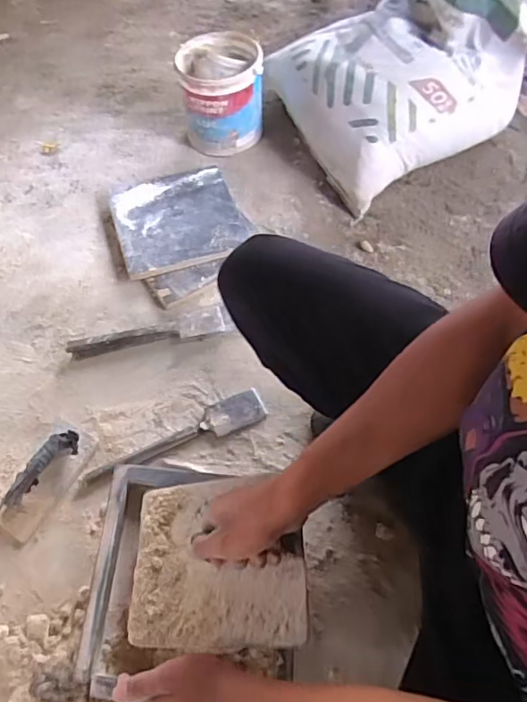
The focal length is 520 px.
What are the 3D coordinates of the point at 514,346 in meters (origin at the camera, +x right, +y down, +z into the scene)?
(0.146, -0.004, 0.326)

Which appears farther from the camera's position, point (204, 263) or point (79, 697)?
point (204, 263)

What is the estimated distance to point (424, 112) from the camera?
0.986 meters

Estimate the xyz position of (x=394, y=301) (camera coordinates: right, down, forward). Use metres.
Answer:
(0.132, -0.054, 0.554)

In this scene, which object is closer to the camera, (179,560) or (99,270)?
(179,560)

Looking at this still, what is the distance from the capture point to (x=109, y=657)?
0.613 m

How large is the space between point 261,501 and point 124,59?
1236 mm

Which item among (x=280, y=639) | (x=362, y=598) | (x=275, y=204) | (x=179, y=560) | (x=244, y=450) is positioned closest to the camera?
(x=280, y=639)

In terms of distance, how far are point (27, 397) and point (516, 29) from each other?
44.38 inches

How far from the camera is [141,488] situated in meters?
0.704

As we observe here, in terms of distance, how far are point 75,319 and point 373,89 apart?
0.709 m

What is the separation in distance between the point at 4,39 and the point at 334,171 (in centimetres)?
103.5

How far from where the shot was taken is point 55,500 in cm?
78.6

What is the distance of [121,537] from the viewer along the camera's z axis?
67.4 centimetres

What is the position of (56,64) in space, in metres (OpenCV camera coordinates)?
(-0.557, -0.770, 1.291)

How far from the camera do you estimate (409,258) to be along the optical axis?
3.360ft

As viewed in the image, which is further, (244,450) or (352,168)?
(352,168)

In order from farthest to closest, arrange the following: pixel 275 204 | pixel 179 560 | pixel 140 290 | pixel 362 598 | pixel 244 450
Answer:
pixel 275 204
pixel 140 290
pixel 244 450
pixel 362 598
pixel 179 560

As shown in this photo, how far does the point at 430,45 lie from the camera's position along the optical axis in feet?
3.269

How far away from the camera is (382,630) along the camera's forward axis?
2.389 feet

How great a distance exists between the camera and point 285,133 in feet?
3.851

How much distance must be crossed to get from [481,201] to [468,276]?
0.664 ft

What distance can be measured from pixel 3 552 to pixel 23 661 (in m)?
0.147
